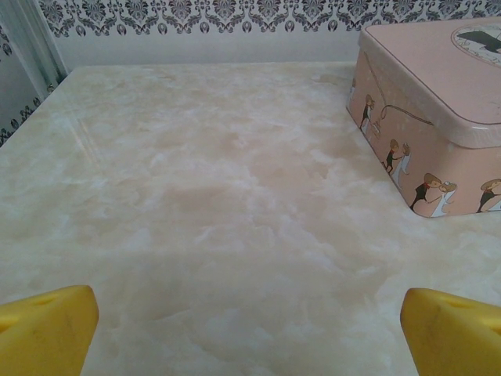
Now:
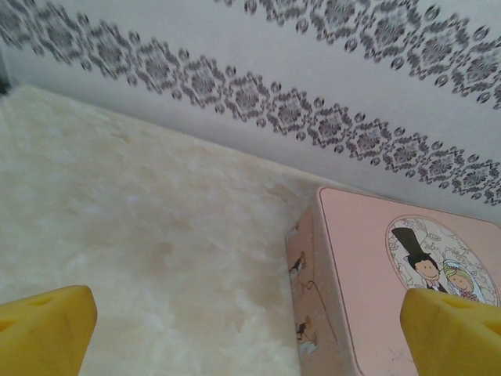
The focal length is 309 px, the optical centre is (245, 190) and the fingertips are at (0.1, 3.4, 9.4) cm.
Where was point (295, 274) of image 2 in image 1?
[366, 123]
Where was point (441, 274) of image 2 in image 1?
out of view
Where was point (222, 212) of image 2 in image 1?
[276, 103]
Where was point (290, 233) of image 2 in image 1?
[349, 98]
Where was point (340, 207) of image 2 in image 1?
[392, 33]
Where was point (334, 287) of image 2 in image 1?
[408, 78]
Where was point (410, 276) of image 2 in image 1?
[494, 57]
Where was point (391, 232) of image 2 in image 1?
[456, 36]
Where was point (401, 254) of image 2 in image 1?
[476, 46]
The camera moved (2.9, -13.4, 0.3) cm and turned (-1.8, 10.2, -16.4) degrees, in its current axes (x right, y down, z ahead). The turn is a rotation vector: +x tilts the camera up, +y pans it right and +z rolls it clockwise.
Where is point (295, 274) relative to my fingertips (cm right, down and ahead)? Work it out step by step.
Match in image 1: (366, 123)
Lens distortion: small
Corrected for the turn = (366, 123) rotated by (1.8, -10.2, 16.4) degrees = (322, 144)
Shift in y = 144 - 274 = -130 px
Pixels from centre = 144 - 190 = -46 px
Depth = (focal length * move down - pixels from centre * move ahead) / shift = (309 * (-13.4) - (-46) * 0.3) / (-130) = (-4140.6 - (-13.8)) / (-130) = -4126.8 / (-130) = 31.7 cm
Right of the camera = (x - centre x) * depth / focal length = (295 - 245) * 31.7 / 309 = 5.1 cm
Down from the camera = (y - centre y) * depth / focal length = (274 - 190) * 31.7 / 309 = 8.6 cm
Offset = (right, down, depth) - fingertips = (5.1, 8.6, 31.7) - (0.1, 3.4, 9.4) = (5.0, 5.2, 22.3) cm
If I closed now, would that point be between the fingertips? no
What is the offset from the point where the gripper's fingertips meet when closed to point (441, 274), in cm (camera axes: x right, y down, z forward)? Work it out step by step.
Match in image 1: out of view, so can't triangulate
Depth: about 28.1 cm
Right of the camera: about 18.1 cm
Down from the camera: about 7.7 cm
Offset = (right, down, depth) - fingertips = (18.1, 7.7, 28.1) - (0.1, 3.4, 9.4) = (18.0, 4.3, 18.7) cm
If I closed now, would that point be between the fingertips? no
